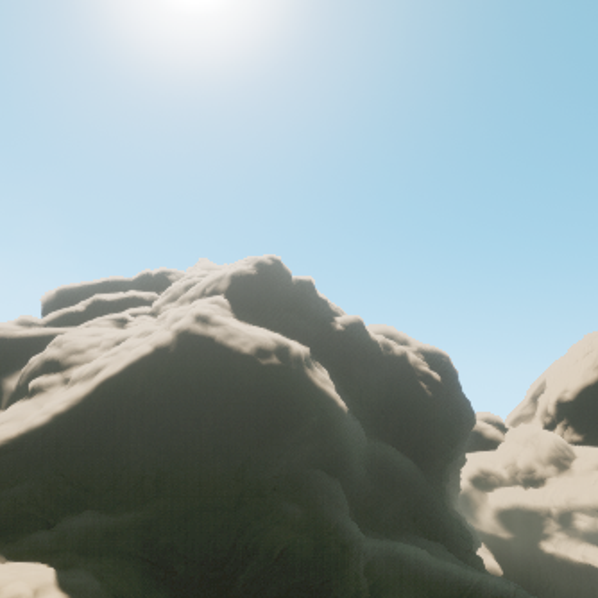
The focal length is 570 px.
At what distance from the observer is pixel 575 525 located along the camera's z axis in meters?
73.1

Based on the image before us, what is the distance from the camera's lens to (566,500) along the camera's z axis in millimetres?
75755

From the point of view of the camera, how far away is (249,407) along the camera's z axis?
37.2m

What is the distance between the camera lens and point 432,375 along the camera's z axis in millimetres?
61162

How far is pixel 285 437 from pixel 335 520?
223 inches

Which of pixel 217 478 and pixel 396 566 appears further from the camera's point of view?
pixel 396 566

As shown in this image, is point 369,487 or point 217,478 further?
point 369,487

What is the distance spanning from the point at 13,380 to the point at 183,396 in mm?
14037

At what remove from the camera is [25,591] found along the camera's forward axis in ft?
77.9

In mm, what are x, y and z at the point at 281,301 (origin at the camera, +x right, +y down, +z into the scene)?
(-1604, 193, 56947)

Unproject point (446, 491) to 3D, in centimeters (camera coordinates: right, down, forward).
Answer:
(1446, 1855, 5786)

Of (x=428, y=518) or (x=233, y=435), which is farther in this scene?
(x=428, y=518)

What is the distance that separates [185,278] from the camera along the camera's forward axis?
194 feet

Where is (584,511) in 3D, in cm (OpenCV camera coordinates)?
(3557, 2614, 7365)

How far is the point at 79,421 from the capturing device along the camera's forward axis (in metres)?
35.0

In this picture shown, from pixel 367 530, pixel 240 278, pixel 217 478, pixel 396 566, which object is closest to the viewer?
pixel 217 478

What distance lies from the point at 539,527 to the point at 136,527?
204 feet

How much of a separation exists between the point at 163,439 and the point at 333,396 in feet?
41.7

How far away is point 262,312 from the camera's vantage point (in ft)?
164

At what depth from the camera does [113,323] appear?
49665 mm

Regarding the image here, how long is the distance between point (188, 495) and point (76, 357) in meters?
13.8

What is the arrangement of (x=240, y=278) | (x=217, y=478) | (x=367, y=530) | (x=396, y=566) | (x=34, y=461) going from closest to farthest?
(x=34, y=461)
(x=217, y=478)
(x=396, y=566)
(x=367, y=530)
(x=240, y=278)

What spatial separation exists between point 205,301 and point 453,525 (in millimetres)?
29467
